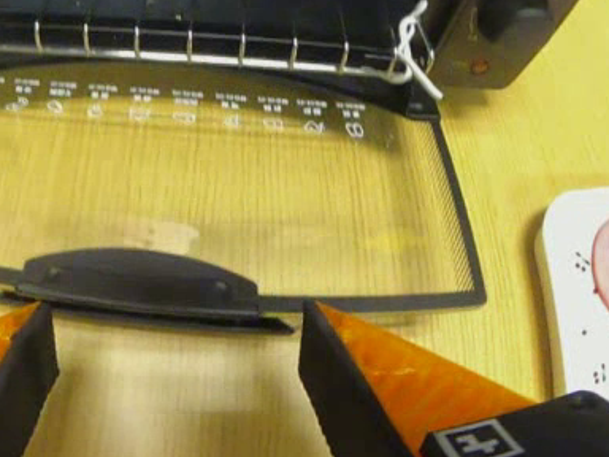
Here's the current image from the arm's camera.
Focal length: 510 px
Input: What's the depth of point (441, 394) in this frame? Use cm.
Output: 10.9cm
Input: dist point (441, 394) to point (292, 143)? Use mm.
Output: 172mm
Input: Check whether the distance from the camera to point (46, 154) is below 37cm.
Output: yes
